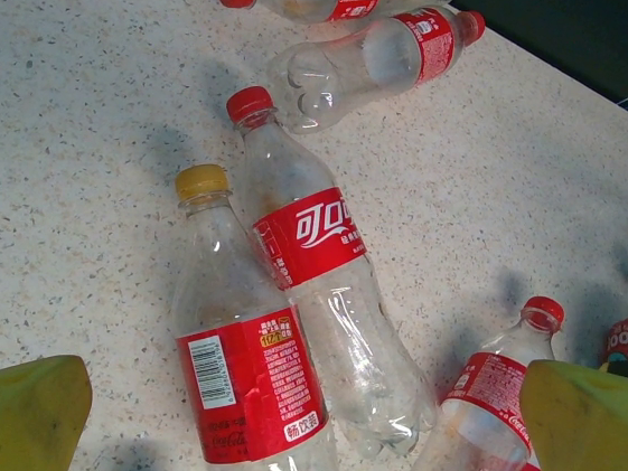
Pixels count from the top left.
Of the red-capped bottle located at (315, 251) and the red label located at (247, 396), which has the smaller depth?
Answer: red label
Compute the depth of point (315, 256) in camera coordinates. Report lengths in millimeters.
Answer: 256
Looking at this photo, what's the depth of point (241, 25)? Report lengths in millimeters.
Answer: 336
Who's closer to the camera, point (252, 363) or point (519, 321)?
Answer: point (252, 363)
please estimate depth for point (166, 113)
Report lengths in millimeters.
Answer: 291
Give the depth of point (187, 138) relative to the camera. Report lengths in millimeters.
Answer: 294
